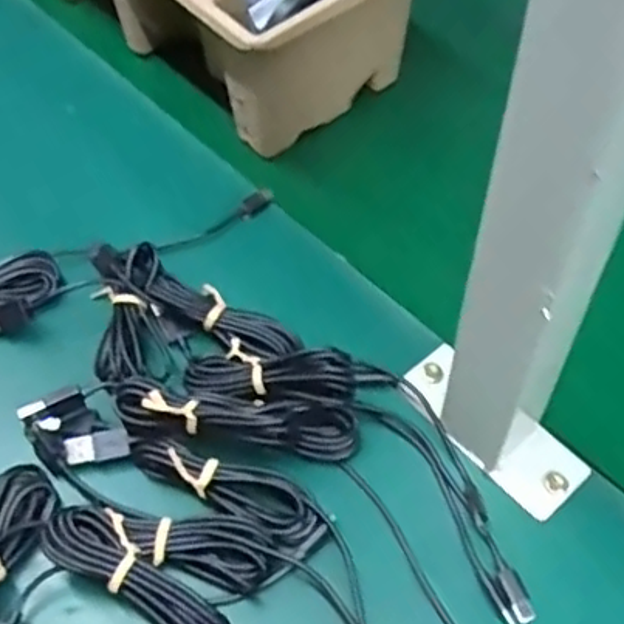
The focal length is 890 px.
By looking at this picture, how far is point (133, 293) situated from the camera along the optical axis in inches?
19.21

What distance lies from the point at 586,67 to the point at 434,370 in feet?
0.78

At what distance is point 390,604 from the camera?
1.345 ft

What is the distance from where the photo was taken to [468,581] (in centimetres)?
41.1

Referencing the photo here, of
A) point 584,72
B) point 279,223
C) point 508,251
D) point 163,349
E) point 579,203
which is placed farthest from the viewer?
point 279,223

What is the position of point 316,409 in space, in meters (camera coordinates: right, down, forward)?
(0.003, 0.048, 0.446)

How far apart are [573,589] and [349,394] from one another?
0.14 meters

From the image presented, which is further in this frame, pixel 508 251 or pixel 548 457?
pixel 548 457

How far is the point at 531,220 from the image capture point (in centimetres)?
29.4

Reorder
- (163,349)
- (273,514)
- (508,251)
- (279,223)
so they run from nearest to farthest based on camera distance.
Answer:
(508,251) → (273,514) → (163,349) → (279,223)

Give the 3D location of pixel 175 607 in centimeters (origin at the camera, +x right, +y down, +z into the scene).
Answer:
(-5.8, 12.7, 39.5)

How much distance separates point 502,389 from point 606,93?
161 mm

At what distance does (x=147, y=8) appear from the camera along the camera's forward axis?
0.58 meters

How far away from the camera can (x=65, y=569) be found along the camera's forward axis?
407mm

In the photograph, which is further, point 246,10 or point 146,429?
point 246,10

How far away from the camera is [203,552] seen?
41.5 cm

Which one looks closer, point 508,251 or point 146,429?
point 508,251

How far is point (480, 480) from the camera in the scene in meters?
0.43

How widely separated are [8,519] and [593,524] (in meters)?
0.28

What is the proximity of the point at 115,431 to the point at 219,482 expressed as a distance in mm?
62

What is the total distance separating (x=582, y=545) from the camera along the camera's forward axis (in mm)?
419

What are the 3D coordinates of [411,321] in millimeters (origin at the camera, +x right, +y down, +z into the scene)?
(77, 7, 687)

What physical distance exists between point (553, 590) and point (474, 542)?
4.0cm
